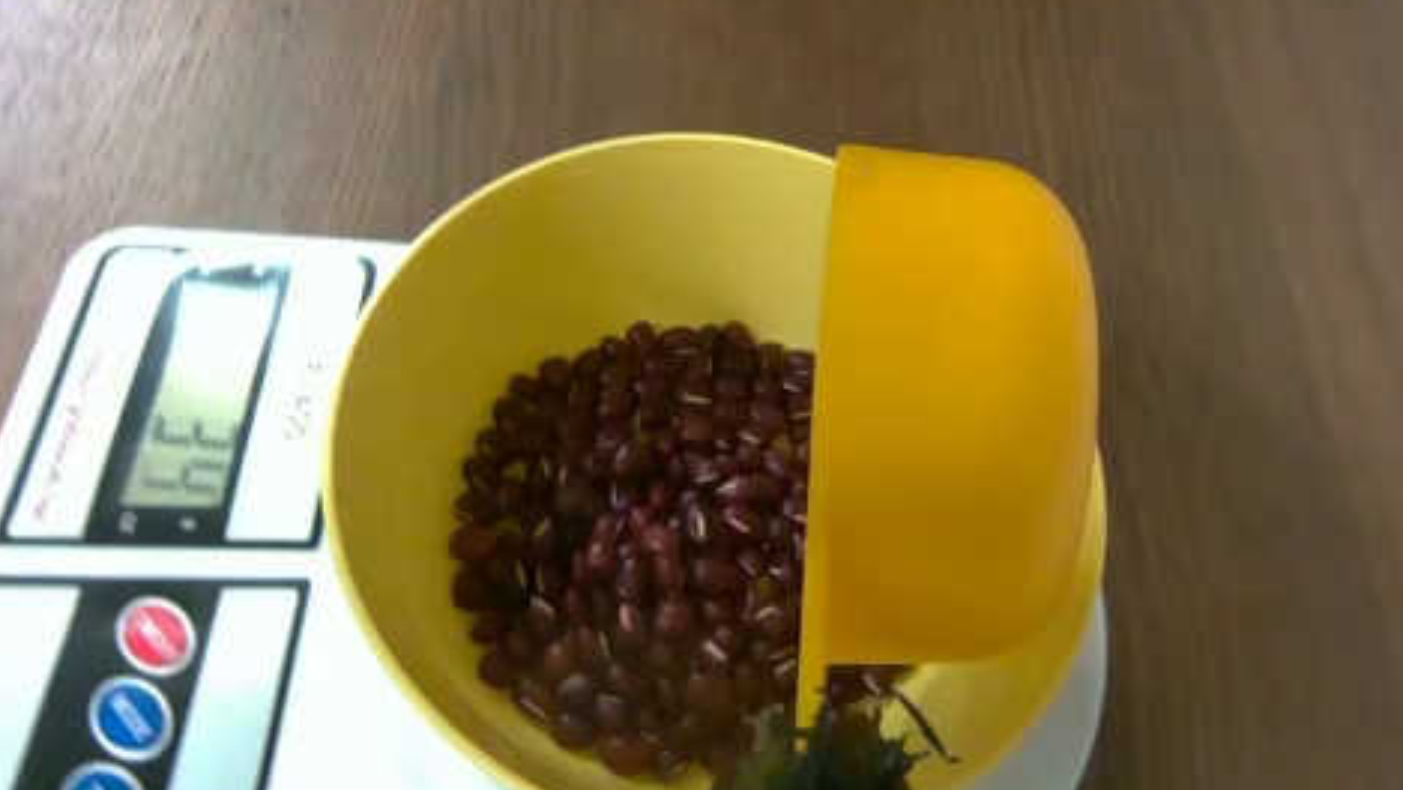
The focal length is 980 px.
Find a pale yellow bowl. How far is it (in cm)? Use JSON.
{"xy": [656, 225], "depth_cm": 18.3}
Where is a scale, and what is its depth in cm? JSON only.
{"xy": [169, 776], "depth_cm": 16.1}
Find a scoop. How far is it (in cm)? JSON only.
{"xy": [955, 387], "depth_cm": 9.6}
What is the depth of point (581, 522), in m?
0.17
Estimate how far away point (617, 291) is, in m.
0.19
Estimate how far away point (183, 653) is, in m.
0.17
